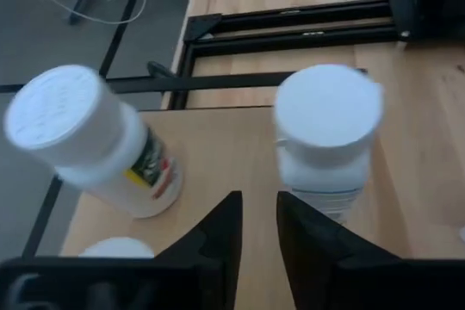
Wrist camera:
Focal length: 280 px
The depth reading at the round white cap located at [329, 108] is 3.9in.
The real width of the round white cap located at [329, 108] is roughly 1.5in.
